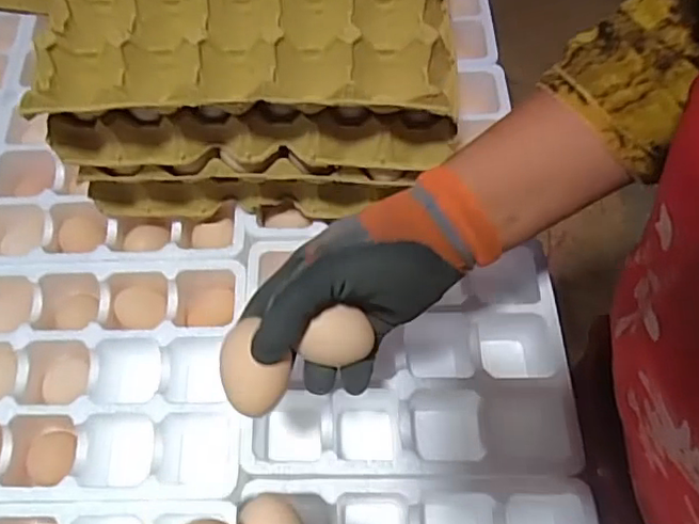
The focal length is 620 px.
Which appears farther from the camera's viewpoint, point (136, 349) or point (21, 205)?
point (21, 205)

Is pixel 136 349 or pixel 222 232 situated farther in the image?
pixel 222 232

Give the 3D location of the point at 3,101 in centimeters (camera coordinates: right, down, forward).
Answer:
(-34.5, -16.0, 58.5)

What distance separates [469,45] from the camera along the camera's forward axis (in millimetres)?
653

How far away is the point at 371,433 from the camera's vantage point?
0.51 m

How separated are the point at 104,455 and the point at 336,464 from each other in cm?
17.1

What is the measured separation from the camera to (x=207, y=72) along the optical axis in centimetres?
40.1

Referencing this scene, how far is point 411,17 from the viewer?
41.8cm

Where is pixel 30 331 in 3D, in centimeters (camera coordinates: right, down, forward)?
(-25.8, 5.6, 48.7)

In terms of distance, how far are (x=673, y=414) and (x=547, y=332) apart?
0.23 m

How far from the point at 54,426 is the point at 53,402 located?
22 mm

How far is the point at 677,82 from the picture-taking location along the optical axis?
0.33 metres

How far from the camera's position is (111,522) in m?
0.43

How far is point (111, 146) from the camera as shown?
43.9 cm

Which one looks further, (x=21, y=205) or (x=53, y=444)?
(x=21, y=205)

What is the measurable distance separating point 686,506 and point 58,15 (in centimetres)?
46.3

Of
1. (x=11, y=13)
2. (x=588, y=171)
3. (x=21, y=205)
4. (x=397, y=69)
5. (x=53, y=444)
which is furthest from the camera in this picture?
(x=11, y=13)

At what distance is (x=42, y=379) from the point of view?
48.9cm

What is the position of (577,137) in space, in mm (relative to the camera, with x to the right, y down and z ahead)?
(122, -68, 340)

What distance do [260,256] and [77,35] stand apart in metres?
0.22

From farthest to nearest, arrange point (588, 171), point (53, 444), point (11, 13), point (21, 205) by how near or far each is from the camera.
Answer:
point (11, 13) → point (21, 205) → point (53, 444) → point (588, 171)

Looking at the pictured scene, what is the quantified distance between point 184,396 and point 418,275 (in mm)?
229

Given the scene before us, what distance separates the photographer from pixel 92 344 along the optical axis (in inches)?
19.19
